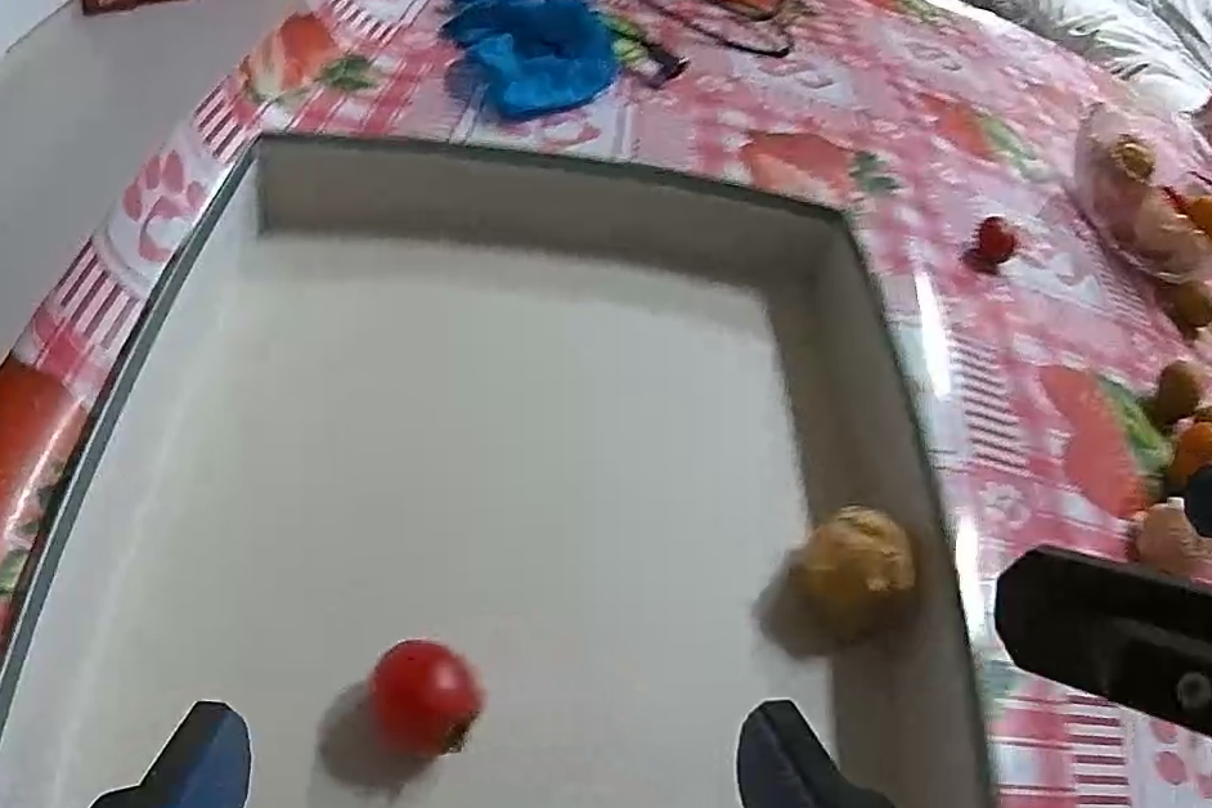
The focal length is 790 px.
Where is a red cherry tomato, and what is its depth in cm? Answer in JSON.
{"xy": [421, 690], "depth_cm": 15.5}
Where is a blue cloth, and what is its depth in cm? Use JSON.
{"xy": [543, 52], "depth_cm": 33.8}
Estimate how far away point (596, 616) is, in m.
0.188
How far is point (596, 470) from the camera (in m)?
0.213
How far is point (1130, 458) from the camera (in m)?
0.235
